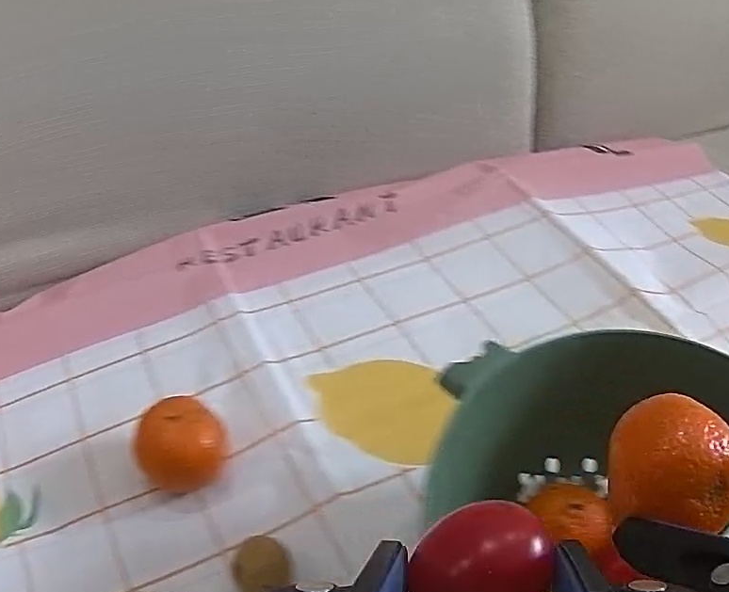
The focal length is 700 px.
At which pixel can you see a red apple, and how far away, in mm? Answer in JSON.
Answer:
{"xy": [480, 568], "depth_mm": 131}

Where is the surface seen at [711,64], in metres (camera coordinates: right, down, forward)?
(0.366, -0.268, 0.679)

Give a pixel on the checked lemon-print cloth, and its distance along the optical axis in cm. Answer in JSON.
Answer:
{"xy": [106, 562], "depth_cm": 30.2}

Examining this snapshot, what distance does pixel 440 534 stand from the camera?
5.46 inches

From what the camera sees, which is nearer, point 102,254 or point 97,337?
point 97,337

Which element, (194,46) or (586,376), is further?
(194,46)

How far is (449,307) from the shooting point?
1.420ft

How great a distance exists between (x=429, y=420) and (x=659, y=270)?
222 mm

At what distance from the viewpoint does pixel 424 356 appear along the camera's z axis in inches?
15.67

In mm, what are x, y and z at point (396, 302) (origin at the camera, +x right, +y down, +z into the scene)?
(19, 4, 437)

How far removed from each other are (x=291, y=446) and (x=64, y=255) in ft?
0.85

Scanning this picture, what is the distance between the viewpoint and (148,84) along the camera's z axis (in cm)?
48.3

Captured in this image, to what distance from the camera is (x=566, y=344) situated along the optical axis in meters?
0.29

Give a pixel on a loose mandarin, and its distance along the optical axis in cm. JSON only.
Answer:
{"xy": [179, 442], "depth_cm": 31.5}

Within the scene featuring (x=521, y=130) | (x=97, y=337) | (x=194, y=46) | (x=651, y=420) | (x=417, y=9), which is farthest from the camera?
(x=521, y=130)

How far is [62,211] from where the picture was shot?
19.04 inches

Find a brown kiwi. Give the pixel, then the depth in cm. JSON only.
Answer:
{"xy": [262, 562], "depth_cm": 28.3}

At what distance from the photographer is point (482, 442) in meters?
0.29

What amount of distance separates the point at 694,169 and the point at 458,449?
44.8 centimetres

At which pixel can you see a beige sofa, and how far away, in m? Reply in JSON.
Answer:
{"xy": [202, 46], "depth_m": 0.491}

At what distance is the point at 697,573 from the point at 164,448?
244 millimetres

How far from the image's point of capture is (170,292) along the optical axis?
1.473 feet
